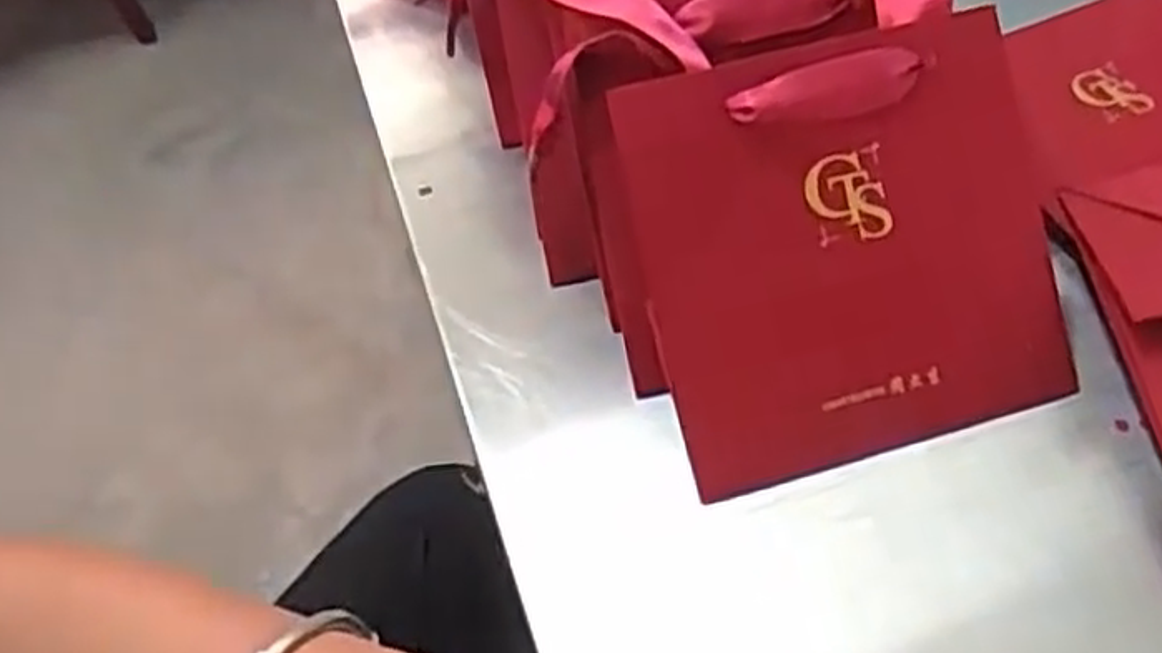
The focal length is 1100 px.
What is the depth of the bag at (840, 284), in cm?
37.3
